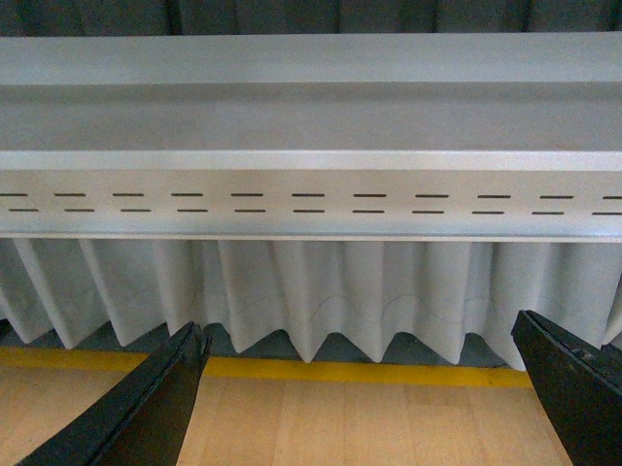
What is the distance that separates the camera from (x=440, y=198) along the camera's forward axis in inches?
24.25

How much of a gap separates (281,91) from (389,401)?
0.603 meters

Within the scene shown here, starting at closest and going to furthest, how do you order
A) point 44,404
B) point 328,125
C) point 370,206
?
point 328,125, point 370,206, point 44,404

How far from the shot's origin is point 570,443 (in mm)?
81

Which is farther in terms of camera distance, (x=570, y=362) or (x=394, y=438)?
(x=394, y=438)

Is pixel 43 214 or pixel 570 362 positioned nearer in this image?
pixel 570 362

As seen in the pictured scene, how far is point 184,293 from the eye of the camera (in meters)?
0.744

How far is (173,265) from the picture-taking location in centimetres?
72.9

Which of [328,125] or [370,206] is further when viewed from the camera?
[370,206]

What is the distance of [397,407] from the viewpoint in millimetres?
738

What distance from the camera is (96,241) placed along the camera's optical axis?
0.694m

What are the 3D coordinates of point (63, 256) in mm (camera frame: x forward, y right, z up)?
(742, -479, -37)

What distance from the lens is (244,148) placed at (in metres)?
0.394

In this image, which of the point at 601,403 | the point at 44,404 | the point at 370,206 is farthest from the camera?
the point at 44,404

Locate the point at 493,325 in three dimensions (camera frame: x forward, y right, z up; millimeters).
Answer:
(754, 356, -173)

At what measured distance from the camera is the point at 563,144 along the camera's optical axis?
38.5 cm

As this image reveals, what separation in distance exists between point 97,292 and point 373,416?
61.0 cm

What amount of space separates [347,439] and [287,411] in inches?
4.89

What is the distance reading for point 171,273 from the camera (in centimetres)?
72.9

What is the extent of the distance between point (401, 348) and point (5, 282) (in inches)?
31.46

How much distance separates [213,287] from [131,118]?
1.309 ft

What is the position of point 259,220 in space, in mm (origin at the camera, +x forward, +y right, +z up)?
(648, -86, 28)

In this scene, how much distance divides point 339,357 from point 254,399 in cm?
20.6
